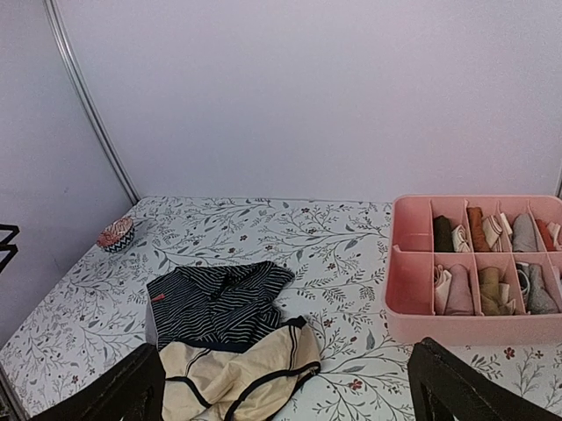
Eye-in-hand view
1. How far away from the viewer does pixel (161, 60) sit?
593 millimetres.
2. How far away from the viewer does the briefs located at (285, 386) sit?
318 millimetres.
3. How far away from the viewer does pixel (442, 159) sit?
489 millimetres.
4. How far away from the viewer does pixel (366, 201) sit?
616 millimetres.
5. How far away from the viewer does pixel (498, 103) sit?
383 millimetres.
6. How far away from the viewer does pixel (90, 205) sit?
824 millimetres.
